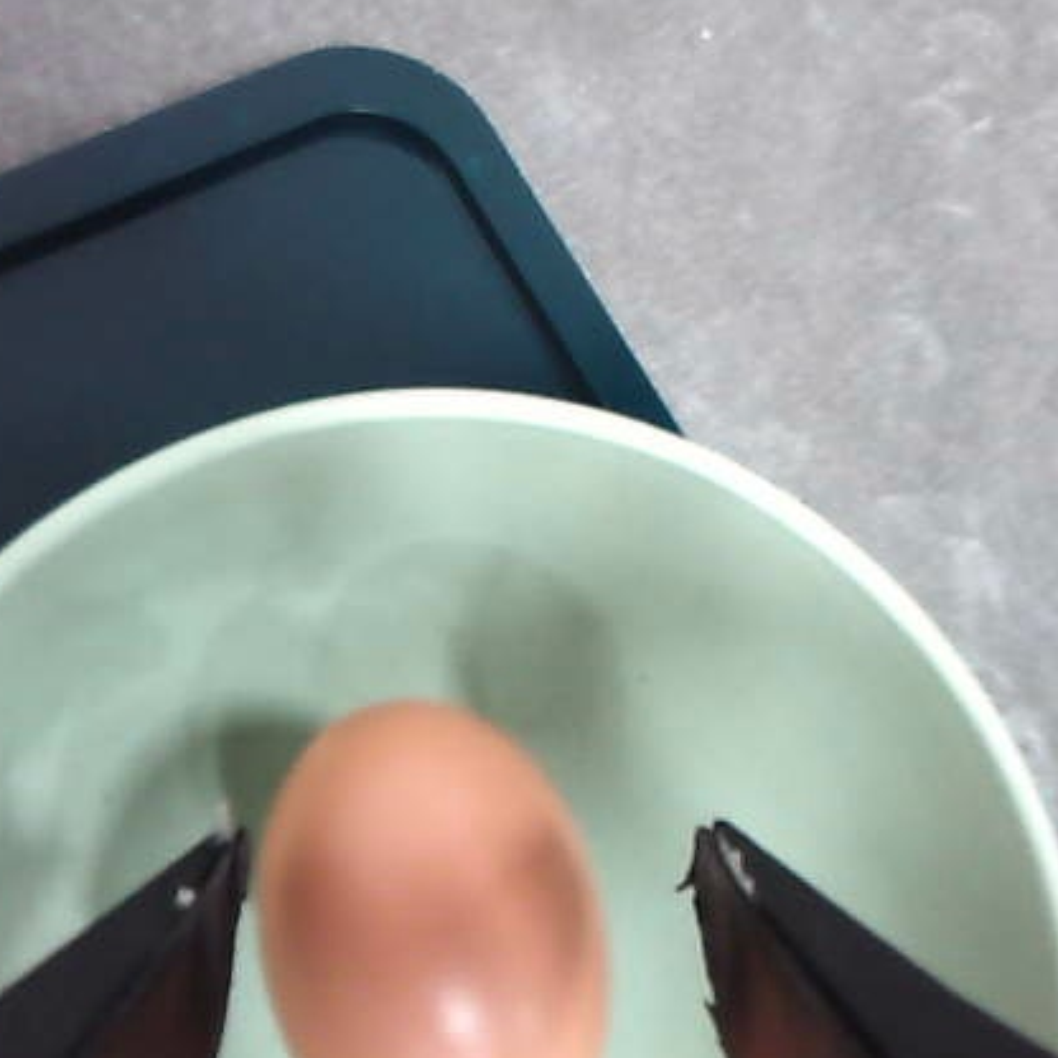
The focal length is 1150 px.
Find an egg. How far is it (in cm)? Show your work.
Location: (433, 937)
Opposite edges: (268, 981), (595, 906)
Apparent size = sqrt((595 - 268)**2 + (981 - 906)**2) = 335 px
Actual size ~ 3.8 cm
Distance from the camera = focal length * actual size / apparent size = 1150 * 3.8 / 335 = 13.0 cm
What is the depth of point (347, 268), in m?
0.197
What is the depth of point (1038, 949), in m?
0.128
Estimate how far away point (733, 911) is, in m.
0.110
